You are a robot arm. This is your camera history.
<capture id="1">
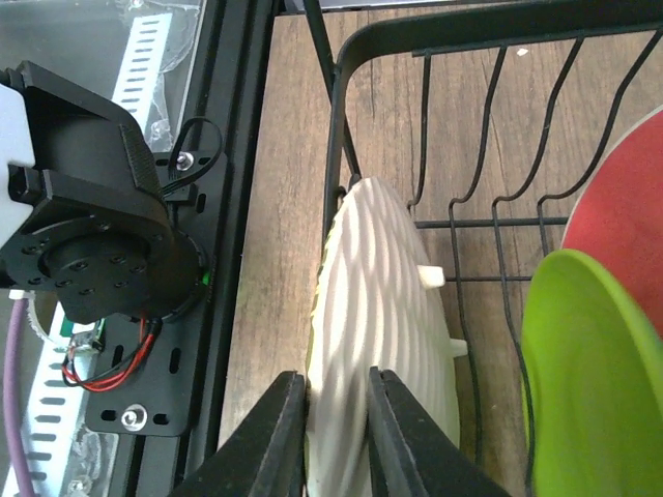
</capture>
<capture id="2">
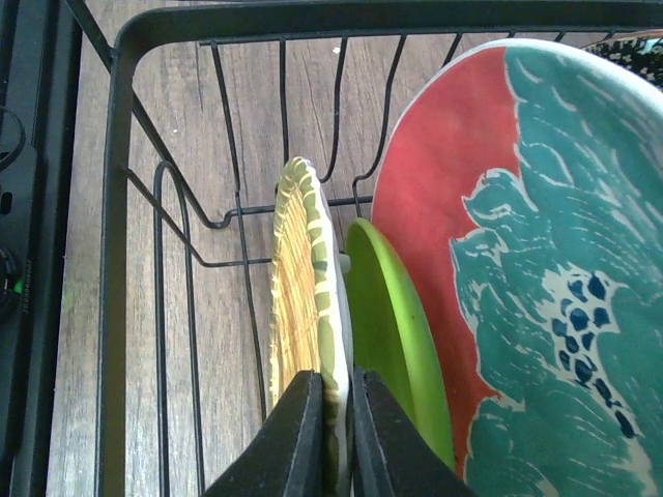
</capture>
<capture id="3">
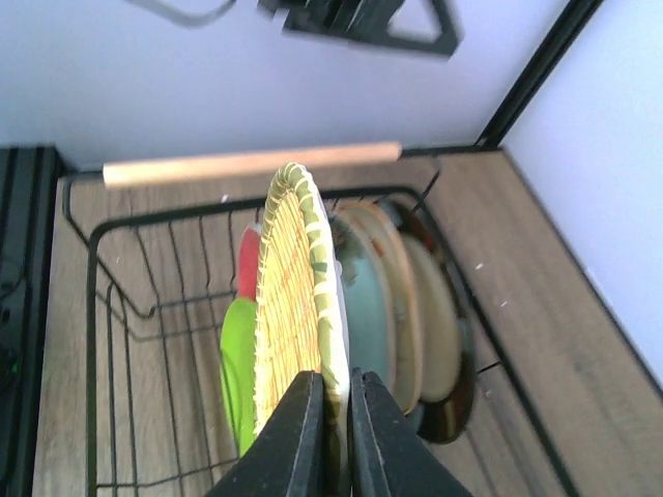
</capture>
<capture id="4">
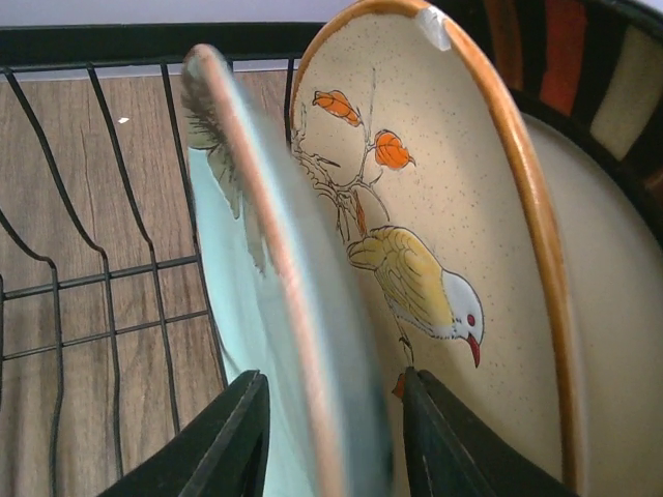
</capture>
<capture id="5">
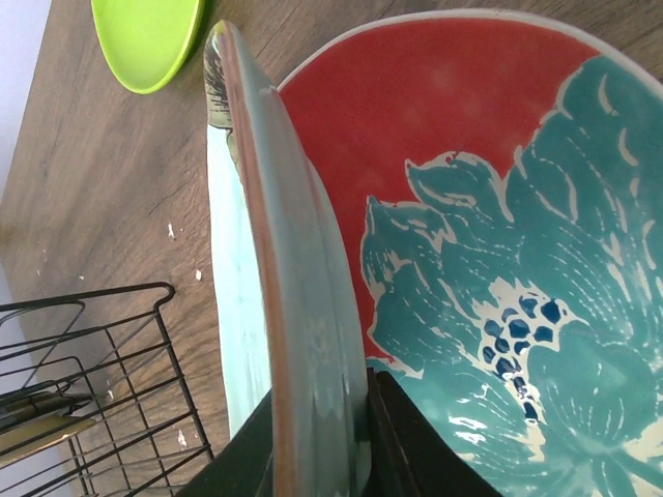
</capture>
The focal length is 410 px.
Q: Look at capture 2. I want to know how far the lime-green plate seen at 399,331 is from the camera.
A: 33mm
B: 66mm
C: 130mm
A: C: 130mm
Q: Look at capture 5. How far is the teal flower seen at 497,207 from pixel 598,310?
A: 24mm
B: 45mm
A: B: 45mm
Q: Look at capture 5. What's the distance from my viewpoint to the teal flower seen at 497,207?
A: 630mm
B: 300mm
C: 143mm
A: C: 143mm
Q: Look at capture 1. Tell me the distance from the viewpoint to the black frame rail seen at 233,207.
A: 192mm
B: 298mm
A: B: 298mm
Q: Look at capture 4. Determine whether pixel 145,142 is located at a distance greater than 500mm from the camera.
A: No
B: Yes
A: A: No
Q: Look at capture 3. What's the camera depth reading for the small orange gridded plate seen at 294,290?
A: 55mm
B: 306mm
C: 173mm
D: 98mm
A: C: 173mm
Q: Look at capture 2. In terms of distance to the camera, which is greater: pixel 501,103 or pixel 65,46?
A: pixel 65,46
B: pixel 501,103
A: A: pixel 65,46
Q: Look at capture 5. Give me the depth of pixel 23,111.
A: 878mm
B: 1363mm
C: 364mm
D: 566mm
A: D: 566mm
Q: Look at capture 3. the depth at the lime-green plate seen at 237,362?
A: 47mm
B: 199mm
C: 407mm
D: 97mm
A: C: 407mm
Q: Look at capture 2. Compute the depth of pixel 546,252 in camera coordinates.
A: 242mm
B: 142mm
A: B: 142mm
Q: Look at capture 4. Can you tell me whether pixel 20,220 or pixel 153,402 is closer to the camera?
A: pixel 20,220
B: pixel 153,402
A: B: pixel 153,402
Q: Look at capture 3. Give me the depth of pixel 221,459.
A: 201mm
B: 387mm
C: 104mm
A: B: 387mm
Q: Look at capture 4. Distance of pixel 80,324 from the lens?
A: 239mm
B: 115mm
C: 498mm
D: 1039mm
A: A: 239mm
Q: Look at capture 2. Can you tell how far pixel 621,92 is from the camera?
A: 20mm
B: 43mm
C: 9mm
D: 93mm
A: D: 93mm
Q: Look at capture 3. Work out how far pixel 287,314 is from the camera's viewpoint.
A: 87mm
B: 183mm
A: B: 183mm
